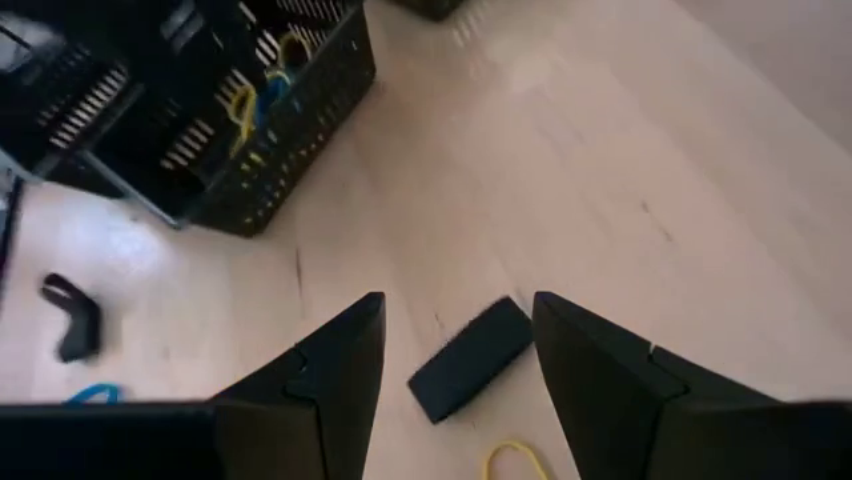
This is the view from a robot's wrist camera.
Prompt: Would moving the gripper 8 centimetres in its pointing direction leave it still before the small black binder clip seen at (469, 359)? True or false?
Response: False

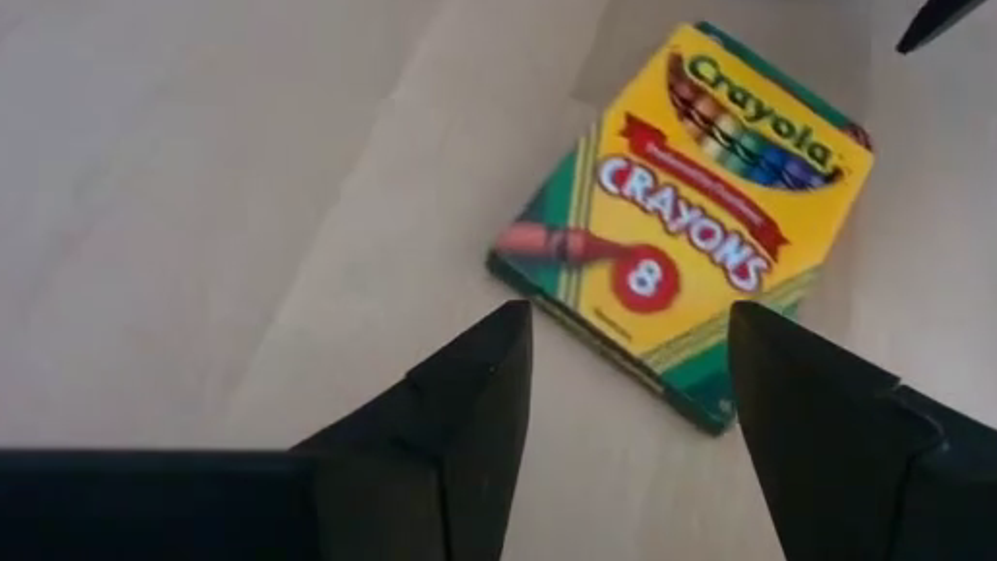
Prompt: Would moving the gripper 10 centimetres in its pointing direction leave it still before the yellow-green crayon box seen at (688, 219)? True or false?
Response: False

